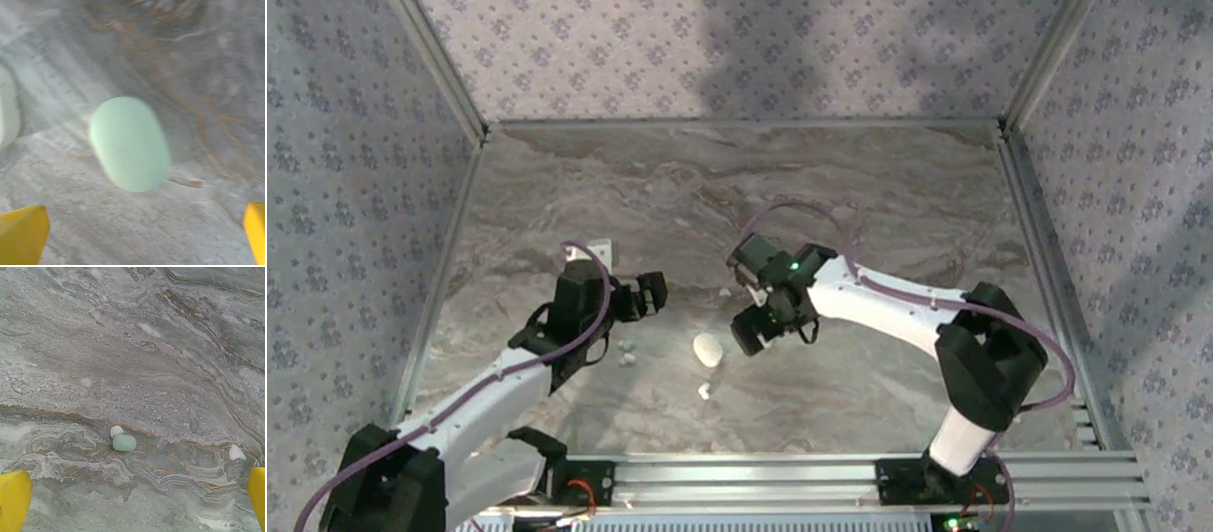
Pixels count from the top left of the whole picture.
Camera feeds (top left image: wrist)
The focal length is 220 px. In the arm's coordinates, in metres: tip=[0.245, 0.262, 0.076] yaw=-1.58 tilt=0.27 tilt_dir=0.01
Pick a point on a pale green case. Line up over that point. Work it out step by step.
Pale green case: pixel (129, 143)
Spot straight below the gripper: (146, 168)
Gap right in the picture: about -0.011 m
Gap up in the picture: about 0.018 m
Picture right, in the arm's axes = (cos(yaw), sin(yaw)) = (cos(-1.58), sin(-1.58)) = (-0.009, -1.000)
Picture up, in the arm's axes = (-sin(yaw), cos(yaw)) = (1.000, -0.009)
Move = gap right * picture right + gap up * picture up = -0.011 * (-0.009, -1.000) + 0.018 * (1.000, -0.009) = (0.018, 0.011) m
Target = tip + move = (0.245, 0.262) + (0.018, 0.011) = (0.263, 0.273) m
Distance to move = sqrt(0.018^2 + 0.011^2) = 0.021 m
Lined up already (within 0.02 m)? 0.021 >= 0.02, so no
